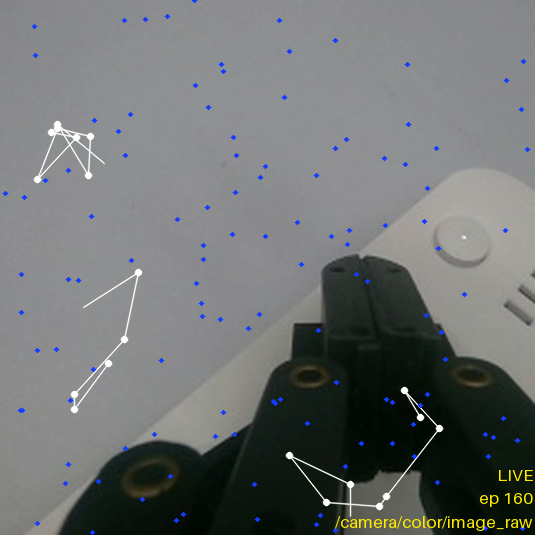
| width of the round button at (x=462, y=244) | 1.5 cm |
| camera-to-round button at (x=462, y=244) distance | 12.7 cm |
